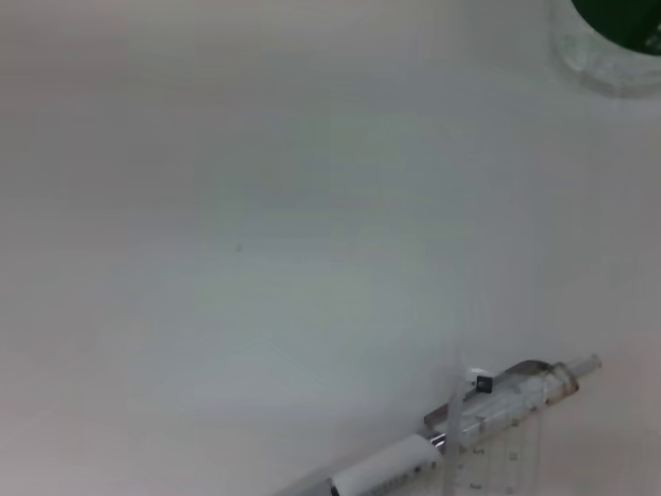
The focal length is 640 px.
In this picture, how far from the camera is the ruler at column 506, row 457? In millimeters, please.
203 mm
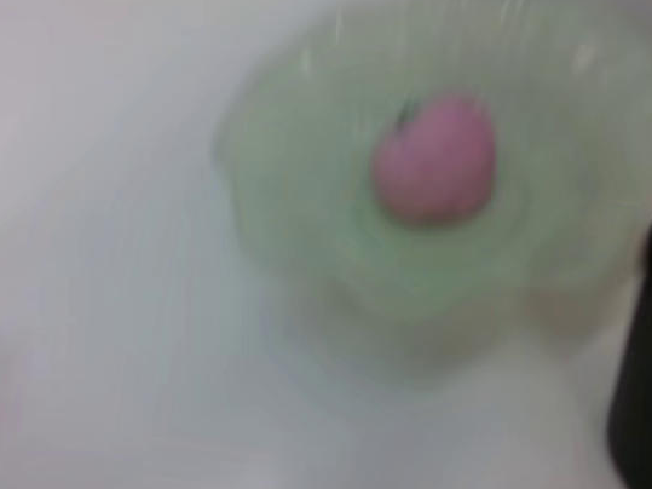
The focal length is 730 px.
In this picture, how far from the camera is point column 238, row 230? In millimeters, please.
427 mm
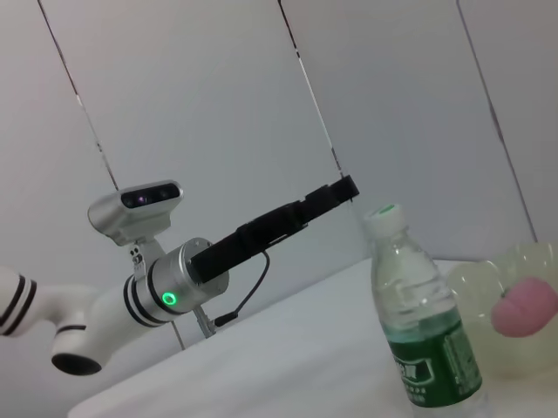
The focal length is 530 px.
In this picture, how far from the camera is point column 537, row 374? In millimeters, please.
444 mm
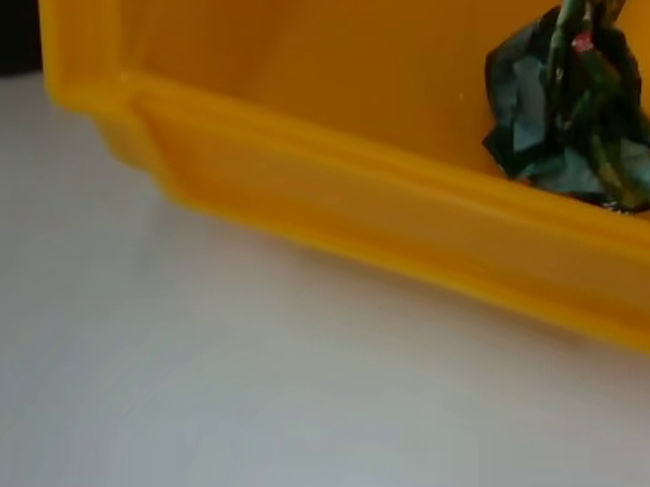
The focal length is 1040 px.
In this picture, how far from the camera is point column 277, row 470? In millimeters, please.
211 mm
